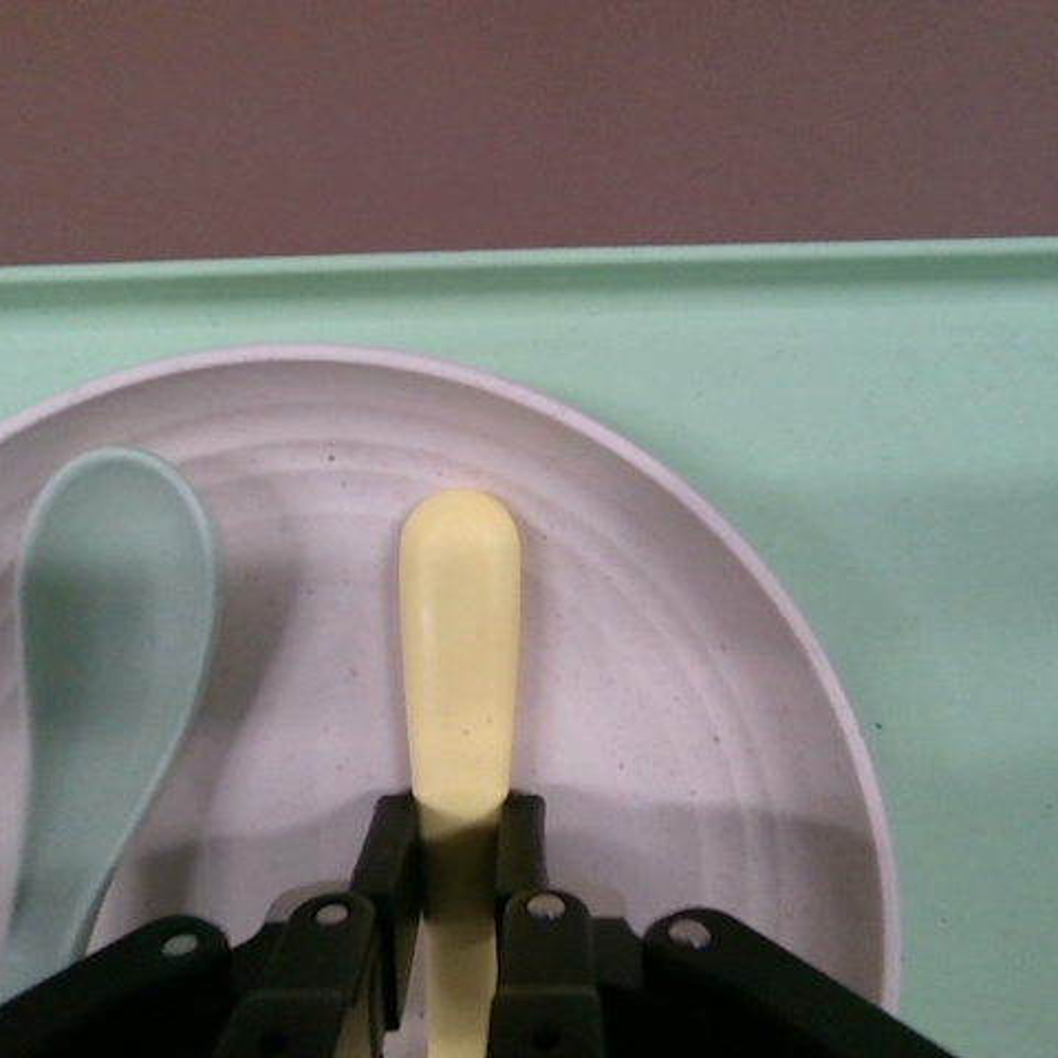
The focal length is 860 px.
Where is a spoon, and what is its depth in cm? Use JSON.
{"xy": [117, 571], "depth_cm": 14.7}
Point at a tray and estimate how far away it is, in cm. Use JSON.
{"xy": [955, 435], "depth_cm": 16.9}
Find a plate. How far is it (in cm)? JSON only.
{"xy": [691, 743], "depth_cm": 16.4}
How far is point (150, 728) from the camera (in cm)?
14.8
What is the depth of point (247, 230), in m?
0.174
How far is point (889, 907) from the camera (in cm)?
13.8
